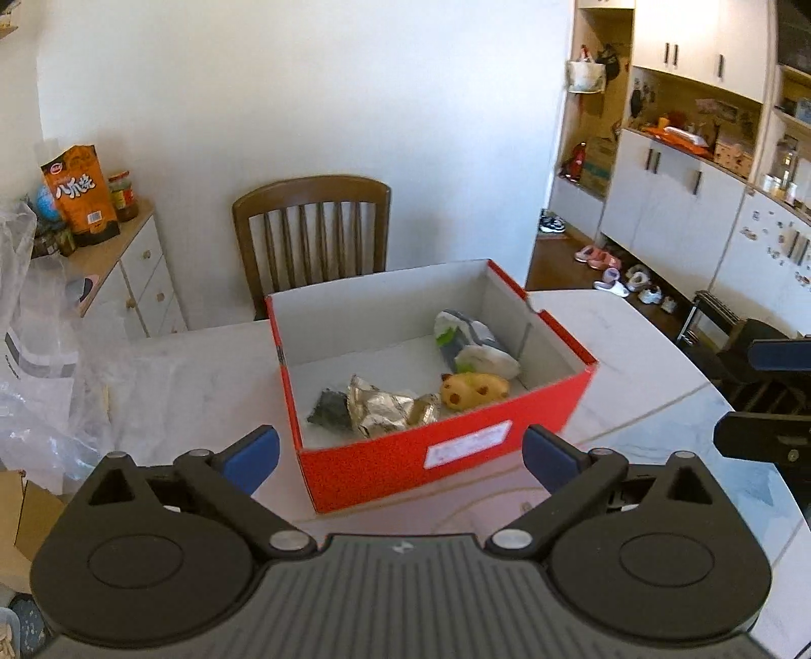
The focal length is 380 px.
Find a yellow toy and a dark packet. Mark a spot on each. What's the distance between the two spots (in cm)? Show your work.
Yellow toy: pixel (474, 388), depth: about 38.3 cm
Dark packet: pixel (330, 408), depth: about 38.9 cm
Gap in the image plane: about 15.2 cm
Depth gap = 38.9 - 38.3 = 0.6 cm
Total distance = sqrt(gap in the image plane^2 + depth gap^2) = sqrt(15.2^2 + 0.6^2) = 15.2 cm
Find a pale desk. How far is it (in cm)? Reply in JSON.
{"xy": [634, 416], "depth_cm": 41.2}
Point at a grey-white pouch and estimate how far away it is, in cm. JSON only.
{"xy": [474, 342], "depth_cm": 40.9}
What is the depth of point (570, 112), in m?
2.374
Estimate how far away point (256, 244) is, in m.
1.037
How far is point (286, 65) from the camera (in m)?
0.766
